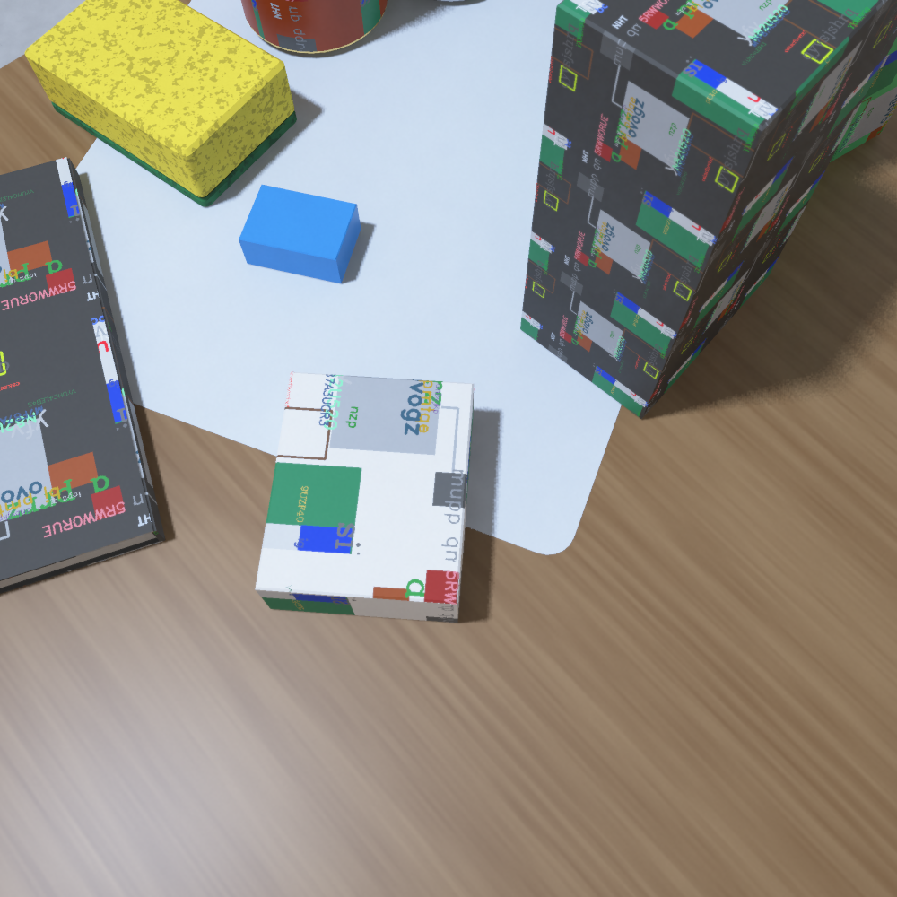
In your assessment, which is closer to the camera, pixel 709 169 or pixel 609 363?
pixel 709 169

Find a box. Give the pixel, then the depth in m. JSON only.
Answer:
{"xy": [369, 498], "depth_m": 0.341}

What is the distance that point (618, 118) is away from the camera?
26.3 centimetres

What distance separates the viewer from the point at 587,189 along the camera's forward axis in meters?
0.297

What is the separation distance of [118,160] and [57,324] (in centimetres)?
9.9

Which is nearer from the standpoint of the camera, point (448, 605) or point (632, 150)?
point (632, 150)

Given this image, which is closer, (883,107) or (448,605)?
(448,605)

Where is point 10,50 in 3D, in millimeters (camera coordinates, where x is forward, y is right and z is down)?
(1697, -798, -724)

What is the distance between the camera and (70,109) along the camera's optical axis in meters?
0.440

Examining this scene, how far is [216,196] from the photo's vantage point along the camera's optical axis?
431 millimetres

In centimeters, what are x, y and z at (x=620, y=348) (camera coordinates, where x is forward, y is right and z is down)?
(35.5, 6.5, -3.8)

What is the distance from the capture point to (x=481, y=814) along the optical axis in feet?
1.072

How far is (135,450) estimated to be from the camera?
370 mm

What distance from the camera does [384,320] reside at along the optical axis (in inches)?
15.99

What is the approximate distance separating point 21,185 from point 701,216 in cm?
31.1

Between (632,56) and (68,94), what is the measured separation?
0.294m

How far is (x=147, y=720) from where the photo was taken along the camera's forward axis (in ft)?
1.118

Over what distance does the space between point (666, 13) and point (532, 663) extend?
22.1cm
